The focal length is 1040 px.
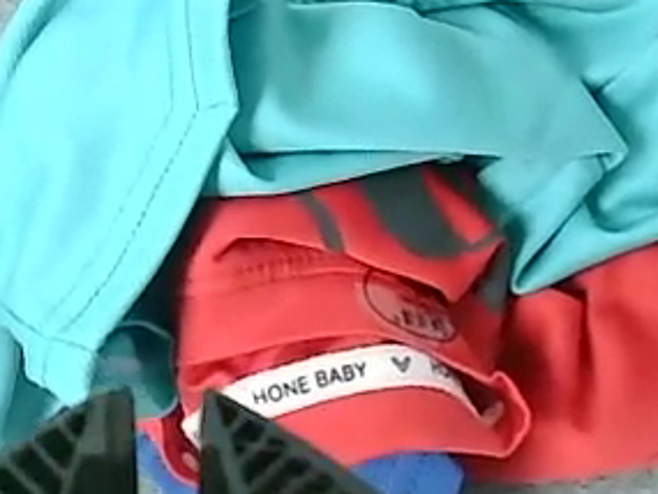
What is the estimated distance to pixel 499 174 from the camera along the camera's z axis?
279mm

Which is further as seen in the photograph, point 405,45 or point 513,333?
point 513,333

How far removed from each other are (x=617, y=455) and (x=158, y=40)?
0.155 metres

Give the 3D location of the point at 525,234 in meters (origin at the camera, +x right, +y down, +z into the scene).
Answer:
(0.050, -0.003, 0.279)

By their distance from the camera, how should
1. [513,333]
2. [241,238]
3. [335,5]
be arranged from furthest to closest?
[513,333] > [335,5] > [241,238]

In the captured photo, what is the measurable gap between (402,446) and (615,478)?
8.7 centimetres

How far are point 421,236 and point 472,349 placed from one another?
3.6 cm

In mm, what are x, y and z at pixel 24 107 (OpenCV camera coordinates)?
(-74, -34, 247)

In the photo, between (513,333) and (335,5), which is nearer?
(335,5)

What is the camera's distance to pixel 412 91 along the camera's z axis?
24.7cm

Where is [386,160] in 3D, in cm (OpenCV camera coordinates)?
(1.3, -2.0, 24.5)

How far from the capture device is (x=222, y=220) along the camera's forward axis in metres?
0.230

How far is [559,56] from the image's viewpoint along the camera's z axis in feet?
0.944

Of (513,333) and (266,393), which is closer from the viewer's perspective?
(266,393)

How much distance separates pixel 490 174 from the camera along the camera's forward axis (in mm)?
279

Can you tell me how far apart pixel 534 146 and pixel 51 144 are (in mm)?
117

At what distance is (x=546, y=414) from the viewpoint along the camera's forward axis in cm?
27.5

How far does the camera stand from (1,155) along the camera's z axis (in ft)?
0.820

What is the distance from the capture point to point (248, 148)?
0.239 m

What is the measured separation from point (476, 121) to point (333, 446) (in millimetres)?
84

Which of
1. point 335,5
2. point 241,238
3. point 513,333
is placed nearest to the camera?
point 241,238

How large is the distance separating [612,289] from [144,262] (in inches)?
5.15

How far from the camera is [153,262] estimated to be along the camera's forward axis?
0.222 metres
